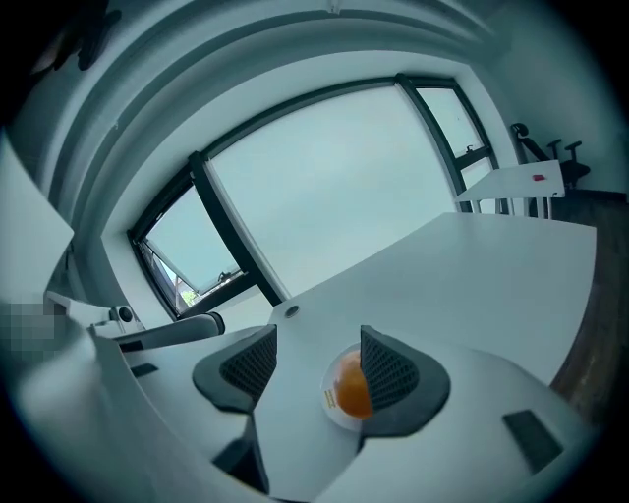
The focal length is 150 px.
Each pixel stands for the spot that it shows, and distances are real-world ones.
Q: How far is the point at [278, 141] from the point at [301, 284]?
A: 35.2 inches.
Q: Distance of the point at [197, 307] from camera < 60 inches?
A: Yes.
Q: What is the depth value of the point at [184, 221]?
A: 32.8 inches.
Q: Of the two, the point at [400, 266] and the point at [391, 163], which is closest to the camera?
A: The point at [400, 266].
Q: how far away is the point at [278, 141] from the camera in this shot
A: 29.6 inches.
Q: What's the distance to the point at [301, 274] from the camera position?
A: 36.6 inches.
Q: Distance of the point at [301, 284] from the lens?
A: 37.2 inches.
